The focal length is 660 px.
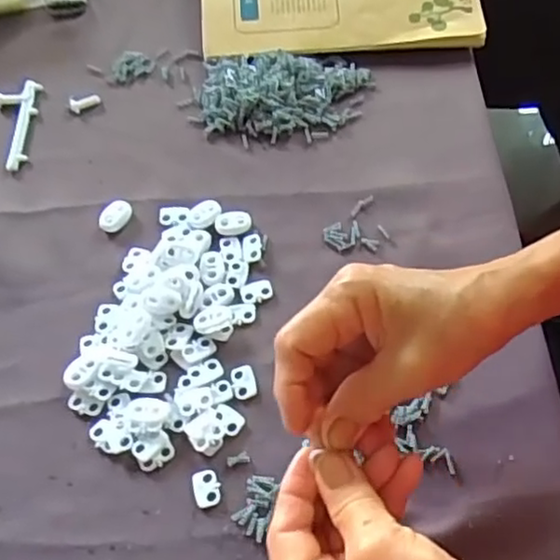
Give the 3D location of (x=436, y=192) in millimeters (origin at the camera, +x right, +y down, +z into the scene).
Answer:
(106, -59, 436)

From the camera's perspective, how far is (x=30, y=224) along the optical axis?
17.79 inches

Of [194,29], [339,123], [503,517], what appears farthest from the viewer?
[194,29]

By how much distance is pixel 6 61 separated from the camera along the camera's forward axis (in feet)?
1.718

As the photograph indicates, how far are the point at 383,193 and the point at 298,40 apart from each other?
14.7 cm

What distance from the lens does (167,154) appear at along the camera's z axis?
0.469 metres

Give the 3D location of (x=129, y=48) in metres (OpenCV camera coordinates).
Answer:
(-0.107, -0.170, 0.516)

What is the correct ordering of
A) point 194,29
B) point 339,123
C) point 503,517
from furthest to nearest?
point 194,29 → point 339,123 → point 503,517

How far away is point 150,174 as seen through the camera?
1.522ft

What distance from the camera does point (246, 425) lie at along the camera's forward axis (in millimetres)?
371

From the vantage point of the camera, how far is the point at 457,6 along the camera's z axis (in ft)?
1.630

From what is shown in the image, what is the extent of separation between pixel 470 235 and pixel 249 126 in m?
0.171

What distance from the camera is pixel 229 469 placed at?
36.0 centimetres

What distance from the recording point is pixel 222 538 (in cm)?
34.4

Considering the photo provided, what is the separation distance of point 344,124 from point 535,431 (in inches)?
9.76

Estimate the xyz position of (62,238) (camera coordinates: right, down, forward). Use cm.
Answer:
(-13.2, -2.6, 44.4)

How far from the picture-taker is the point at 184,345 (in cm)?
39.6

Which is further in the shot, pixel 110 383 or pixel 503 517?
pixel 110 383

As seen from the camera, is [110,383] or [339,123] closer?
[110,383]

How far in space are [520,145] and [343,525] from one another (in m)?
0.900

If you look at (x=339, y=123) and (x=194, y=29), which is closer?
(x=339, y=123)

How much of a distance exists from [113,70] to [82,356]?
0.224m

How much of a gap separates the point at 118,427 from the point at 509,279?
22.3cm
